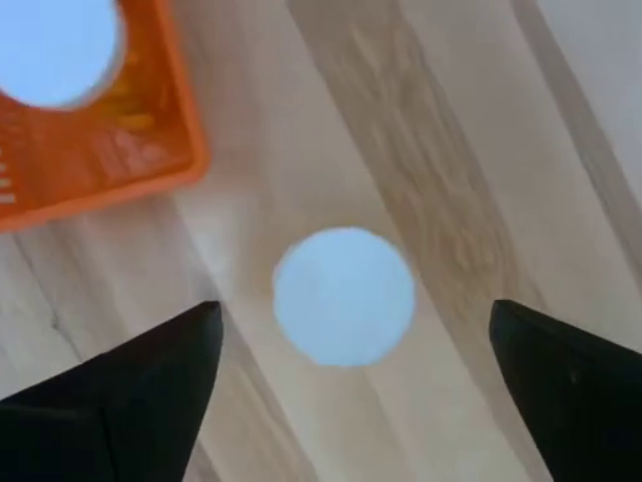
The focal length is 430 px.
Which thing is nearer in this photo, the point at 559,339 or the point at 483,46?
the point at 559,339

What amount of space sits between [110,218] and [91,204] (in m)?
0.062

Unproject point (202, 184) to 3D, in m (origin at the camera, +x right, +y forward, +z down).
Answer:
(-0.055, 0.202, -0.026)

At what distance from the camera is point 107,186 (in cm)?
20.0

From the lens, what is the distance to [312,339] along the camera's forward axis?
0.453 ft

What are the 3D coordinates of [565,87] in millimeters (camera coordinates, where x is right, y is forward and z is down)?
(112, 197, -70)

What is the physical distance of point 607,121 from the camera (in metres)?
0.198

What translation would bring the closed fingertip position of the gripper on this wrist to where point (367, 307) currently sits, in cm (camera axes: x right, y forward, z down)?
(0.4, 2.8, 0.1)

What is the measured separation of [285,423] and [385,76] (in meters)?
0.170

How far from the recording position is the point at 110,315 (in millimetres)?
206

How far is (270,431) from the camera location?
8.25 inches

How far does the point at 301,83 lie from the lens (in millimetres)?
198

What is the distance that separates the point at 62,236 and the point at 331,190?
129mm

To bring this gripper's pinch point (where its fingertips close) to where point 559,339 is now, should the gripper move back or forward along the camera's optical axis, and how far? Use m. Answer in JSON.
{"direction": "back", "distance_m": 0.029}

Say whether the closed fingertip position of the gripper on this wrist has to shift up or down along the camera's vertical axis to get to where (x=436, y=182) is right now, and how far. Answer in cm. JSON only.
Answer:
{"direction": "up", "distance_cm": 4.7}

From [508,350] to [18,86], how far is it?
15.7 centimetres

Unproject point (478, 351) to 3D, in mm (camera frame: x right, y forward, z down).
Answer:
(75, 206, 53)

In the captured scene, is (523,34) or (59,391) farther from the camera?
(523,34)

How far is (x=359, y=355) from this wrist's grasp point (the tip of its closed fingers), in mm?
34

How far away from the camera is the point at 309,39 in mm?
196

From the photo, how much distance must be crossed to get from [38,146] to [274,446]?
0.593 ft

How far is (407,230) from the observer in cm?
20.2

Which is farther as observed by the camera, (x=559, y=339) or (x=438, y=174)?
(x=438, y=174)

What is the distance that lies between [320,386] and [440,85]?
0.152 meters

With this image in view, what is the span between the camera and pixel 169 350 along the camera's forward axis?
0.078 meters
